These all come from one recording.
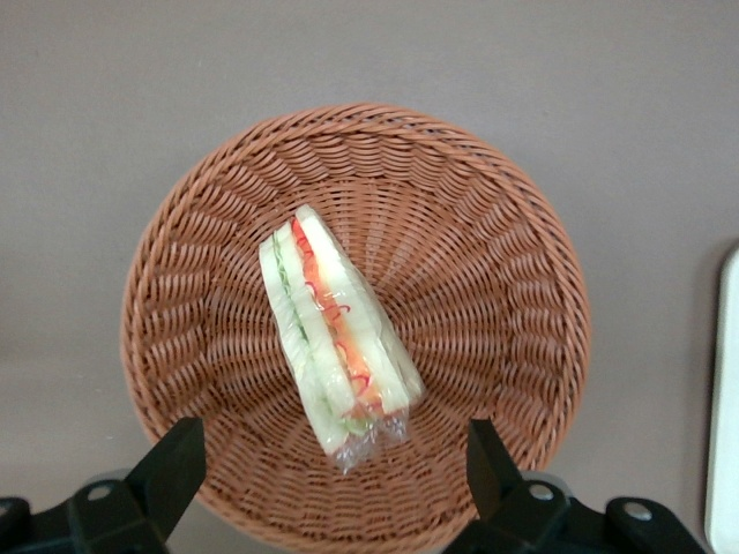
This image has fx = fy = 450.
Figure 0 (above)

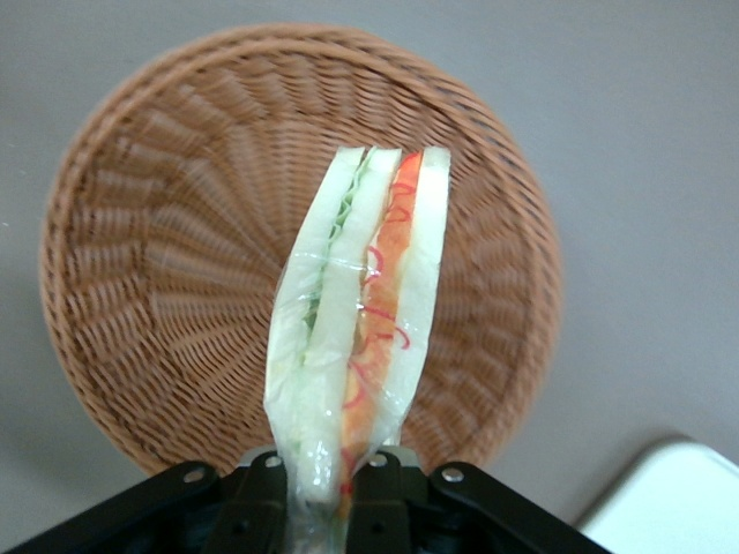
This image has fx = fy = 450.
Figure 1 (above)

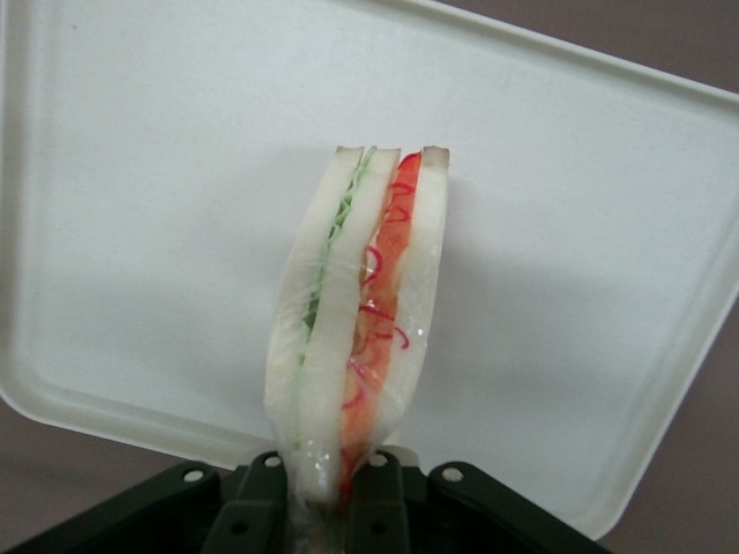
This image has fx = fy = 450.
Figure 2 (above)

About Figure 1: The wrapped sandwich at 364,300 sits 13.8 cm from the camera.
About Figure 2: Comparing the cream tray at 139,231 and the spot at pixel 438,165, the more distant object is the cream tray at 139,231.
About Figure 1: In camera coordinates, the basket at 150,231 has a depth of 28.7 cm.
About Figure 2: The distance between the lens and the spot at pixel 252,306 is 24.8 cm.
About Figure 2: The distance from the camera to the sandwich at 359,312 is 13.5 cm.
